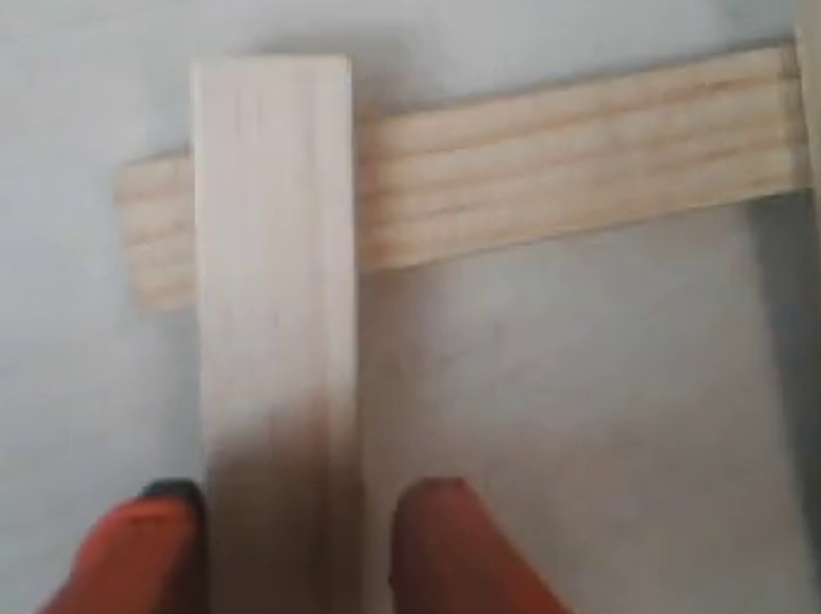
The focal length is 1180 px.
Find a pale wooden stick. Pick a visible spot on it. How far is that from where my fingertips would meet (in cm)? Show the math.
Where the fingertips would meet: at (313, 566), depth ≈ 12.0 cm
Pale wooden stick: at (270, 116), depth ≈ 11.9 cm
Forward = object depth − fingertip depth = 11.9 − 12.0 = -0.1 cm
Right of the fingertips ≈ -0.4 cm
Down from the fingertips ≈ -4.5 cm
Distance = √(forward² + right² + down²) = √((-0.1)² + (-0.4)² + (-4.5)²) = 4.5 cm
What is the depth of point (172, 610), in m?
0.093
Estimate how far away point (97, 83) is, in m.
0.134
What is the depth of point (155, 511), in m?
0.105
